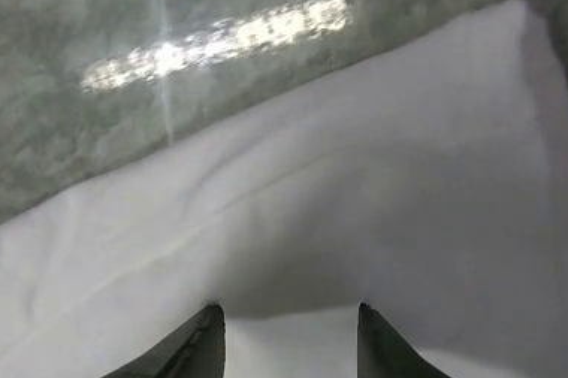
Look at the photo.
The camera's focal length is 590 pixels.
### Distance, please: fingertips to the white cloth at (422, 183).
around 5 cm

